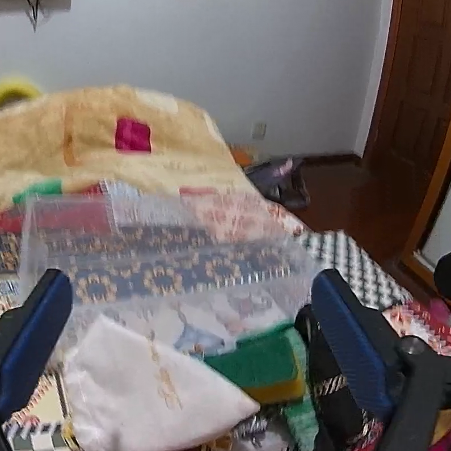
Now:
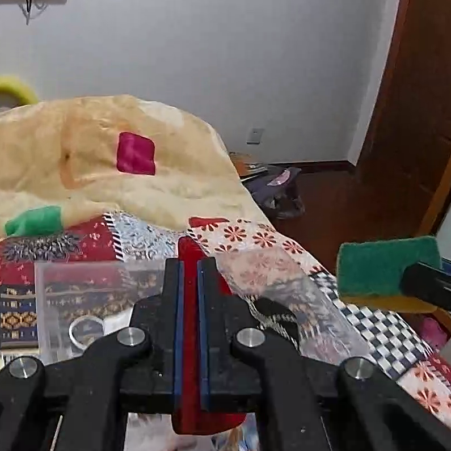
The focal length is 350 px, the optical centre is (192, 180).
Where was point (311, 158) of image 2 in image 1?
[316, 150]
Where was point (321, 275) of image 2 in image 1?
[303, 234]
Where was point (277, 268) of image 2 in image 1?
[259, 228]
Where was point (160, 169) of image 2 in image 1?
[155, 149]
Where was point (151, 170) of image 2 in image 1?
[147, 150]
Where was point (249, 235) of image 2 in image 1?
[236, 202]
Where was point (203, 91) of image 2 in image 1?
[205, 87]
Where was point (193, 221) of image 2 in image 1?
[183, 190]
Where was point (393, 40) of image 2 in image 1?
[390, 30]
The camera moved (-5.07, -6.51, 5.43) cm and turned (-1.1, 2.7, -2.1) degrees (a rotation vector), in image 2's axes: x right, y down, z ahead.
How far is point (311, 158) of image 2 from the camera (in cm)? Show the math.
Same point in image 1: (316, 150)
Lens distortion: too large to triangulate
Estimated depth: about 215.7 cm
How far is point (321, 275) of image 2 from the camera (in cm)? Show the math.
Same point in image 1: (303, 234)
Lens distortion: too large to triangulate
Estimated depth: about 52.1 cm
